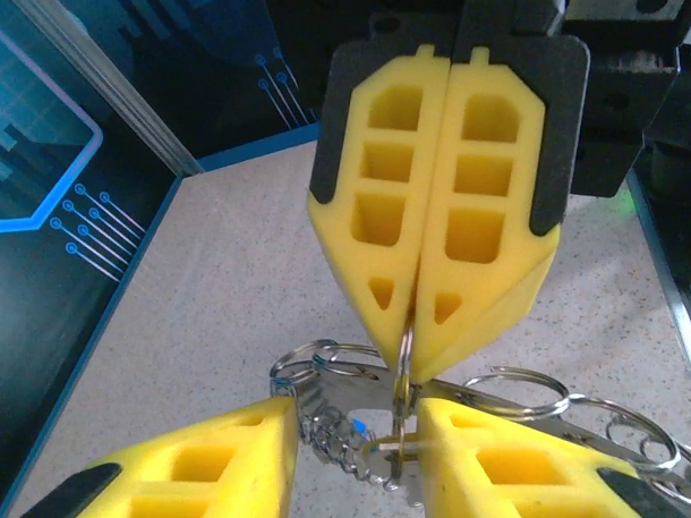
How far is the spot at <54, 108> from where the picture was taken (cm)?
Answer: The depth is 68.8 cm.
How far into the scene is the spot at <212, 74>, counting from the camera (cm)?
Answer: Roughly 74.2 cm.
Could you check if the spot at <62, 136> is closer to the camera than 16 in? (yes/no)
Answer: no
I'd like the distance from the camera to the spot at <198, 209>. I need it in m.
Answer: About 0.762 m.
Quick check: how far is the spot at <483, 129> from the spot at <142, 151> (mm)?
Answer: Close to 865 mm.
